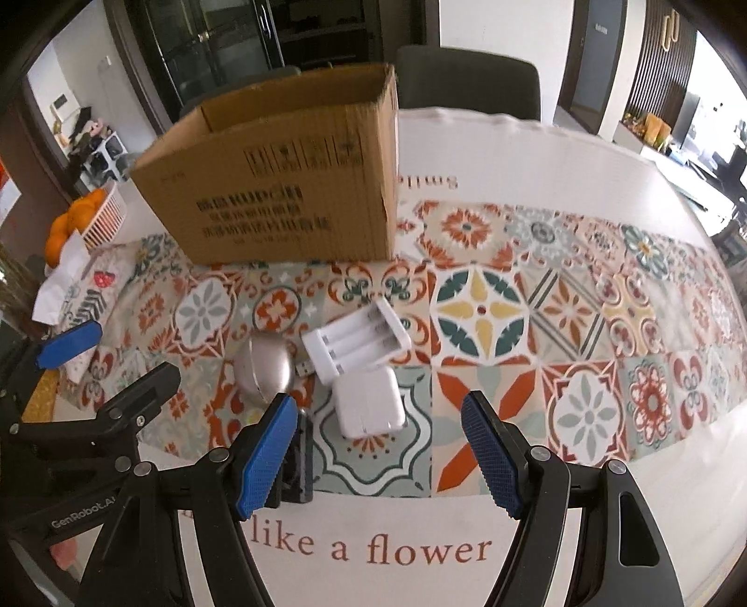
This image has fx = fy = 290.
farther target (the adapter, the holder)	The holder
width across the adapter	4.4 cm
